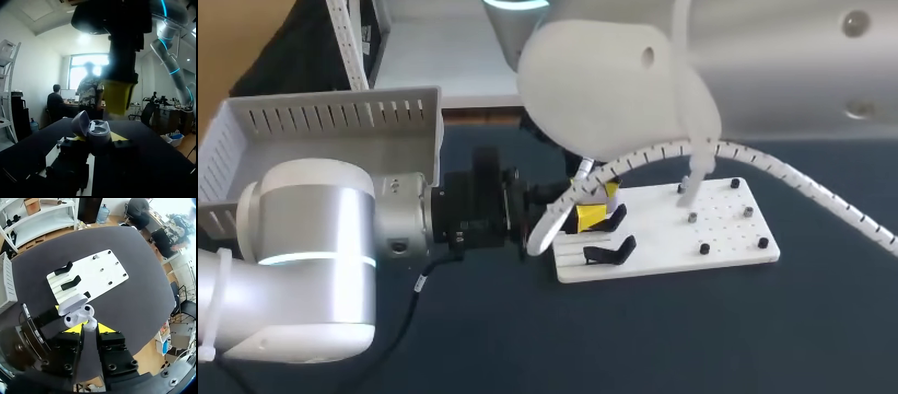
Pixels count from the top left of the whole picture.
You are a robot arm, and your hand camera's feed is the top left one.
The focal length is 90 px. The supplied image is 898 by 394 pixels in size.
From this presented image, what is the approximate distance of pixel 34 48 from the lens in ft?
4.693

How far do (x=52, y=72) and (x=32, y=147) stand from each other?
2.640m

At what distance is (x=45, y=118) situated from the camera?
2114 millimetres

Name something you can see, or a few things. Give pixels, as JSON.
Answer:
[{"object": "open earbud case", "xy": [98, 131]}, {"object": "lid", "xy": [81, 123]}]

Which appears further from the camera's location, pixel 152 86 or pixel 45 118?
pixel 152 86

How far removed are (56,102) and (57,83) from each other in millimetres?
1058

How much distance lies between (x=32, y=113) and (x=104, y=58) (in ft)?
9.057

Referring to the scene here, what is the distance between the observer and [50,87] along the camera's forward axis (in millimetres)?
2340

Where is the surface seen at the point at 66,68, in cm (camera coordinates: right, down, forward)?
(-118.4, -109.9, 289.7)

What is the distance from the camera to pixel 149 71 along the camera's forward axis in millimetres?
2436

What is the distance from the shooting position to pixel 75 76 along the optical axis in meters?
2.911

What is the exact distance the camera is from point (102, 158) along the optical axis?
0.746 ft

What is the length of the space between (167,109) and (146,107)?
0.473 meters

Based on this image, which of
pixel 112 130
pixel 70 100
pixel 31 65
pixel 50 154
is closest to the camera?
pixel 50 154

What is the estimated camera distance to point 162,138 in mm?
303

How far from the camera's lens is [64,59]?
9.506 feet

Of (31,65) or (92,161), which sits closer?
(92,161)

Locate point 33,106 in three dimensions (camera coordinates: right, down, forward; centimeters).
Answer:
(-156.4, 18.4, 165.9)
